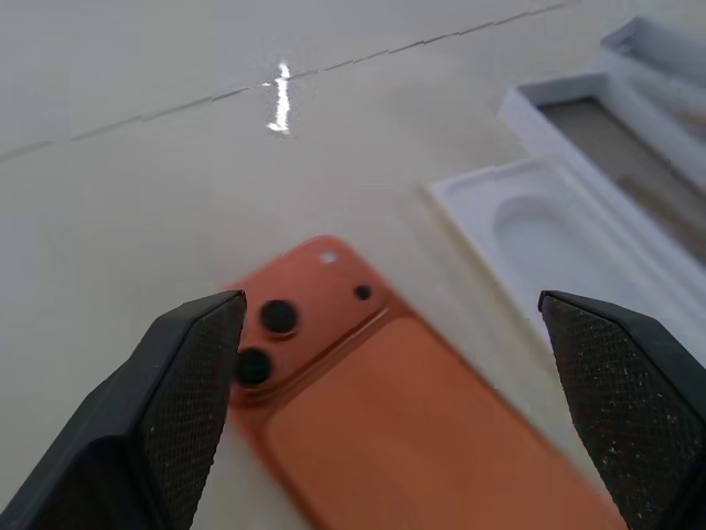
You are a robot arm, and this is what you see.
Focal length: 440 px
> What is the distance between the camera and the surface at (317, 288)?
0.168 m.
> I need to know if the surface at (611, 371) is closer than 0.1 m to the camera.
yes
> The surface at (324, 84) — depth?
Close to 0.269 m.
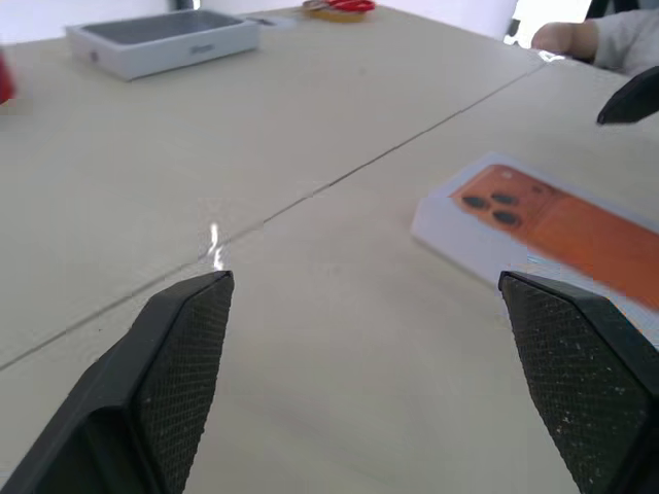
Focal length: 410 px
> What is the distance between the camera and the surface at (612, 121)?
0.237 m.
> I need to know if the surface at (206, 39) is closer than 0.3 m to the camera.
no
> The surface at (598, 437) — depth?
Close to 0.065 m.
